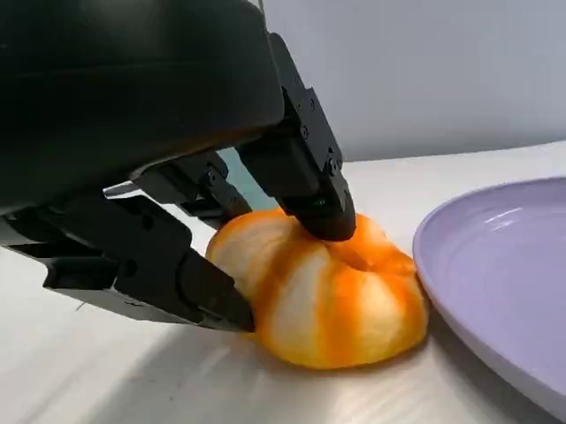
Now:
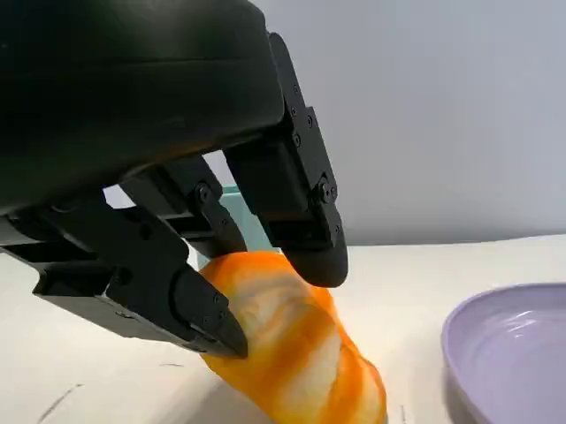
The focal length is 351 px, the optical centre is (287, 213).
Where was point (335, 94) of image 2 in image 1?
out of view
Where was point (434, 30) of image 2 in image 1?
out of view
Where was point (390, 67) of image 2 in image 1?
out of view
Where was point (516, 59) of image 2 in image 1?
out of view
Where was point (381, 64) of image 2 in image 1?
out of view
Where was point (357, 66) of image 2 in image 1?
out of view
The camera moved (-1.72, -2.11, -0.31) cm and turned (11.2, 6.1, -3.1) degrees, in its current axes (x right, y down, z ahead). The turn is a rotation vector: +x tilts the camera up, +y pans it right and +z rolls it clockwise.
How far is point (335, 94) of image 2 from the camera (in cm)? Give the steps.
Same point in image 1: out of view, so can't triangulate
Depth ~ 45.2 cm
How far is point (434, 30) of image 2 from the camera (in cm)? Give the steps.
Same point in image 1: out of view, so can't triangulate
Depth ~ 40.8 cm
